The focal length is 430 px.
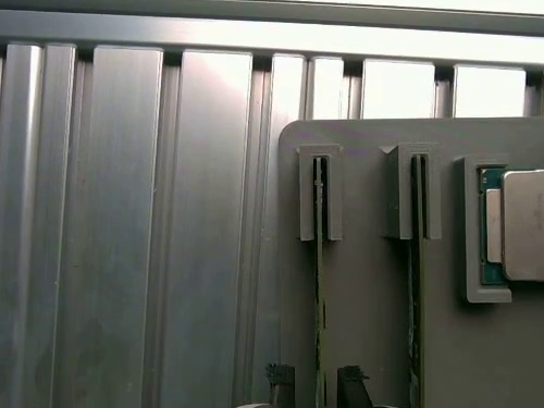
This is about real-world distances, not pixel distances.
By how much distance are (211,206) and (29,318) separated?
9.4 cm

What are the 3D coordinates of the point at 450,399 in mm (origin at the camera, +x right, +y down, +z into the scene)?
(74, 81, 170)

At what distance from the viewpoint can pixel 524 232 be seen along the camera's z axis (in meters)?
0.158

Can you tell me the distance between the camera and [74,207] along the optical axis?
0.630 ft

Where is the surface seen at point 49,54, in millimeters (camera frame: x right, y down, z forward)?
(-98, -66, 195)

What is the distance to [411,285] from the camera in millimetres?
164

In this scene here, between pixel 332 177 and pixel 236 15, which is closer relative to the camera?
pixel 332 177

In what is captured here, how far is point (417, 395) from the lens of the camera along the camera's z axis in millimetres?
161

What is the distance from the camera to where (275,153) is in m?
0.185

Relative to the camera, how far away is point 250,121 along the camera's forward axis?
0.188 m

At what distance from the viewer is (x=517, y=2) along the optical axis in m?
0.181

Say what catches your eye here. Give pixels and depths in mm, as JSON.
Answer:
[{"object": "ram", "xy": [320, 307], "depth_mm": 156}, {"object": "grey holder", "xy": [524, 383], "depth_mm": 169}]

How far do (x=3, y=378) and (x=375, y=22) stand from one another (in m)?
0.227

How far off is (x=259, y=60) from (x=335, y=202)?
0.253 feet

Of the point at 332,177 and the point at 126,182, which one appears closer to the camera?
the point at 332,177

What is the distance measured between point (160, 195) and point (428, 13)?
141 millimetres

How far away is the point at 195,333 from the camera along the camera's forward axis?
18.4 cm

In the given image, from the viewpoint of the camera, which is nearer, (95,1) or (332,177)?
(332,177)
